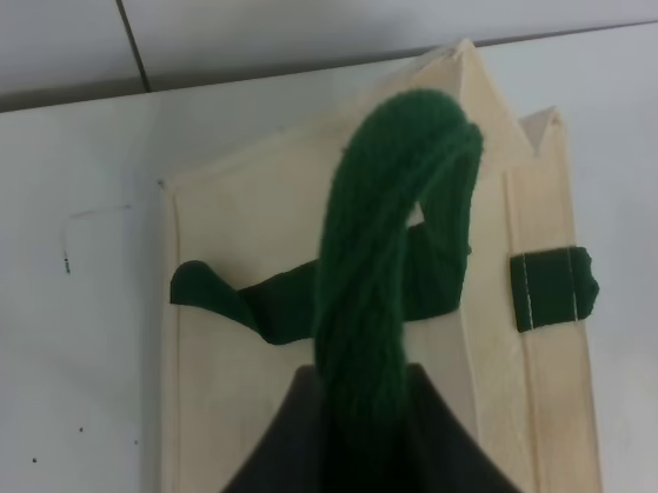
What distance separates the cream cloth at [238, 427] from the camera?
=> About 445 mm.
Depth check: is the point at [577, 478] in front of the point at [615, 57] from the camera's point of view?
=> Yes.
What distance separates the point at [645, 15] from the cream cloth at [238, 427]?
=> About 419 mm.
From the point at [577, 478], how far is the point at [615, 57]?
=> About 302 mm.
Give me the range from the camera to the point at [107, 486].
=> About 432 mm.
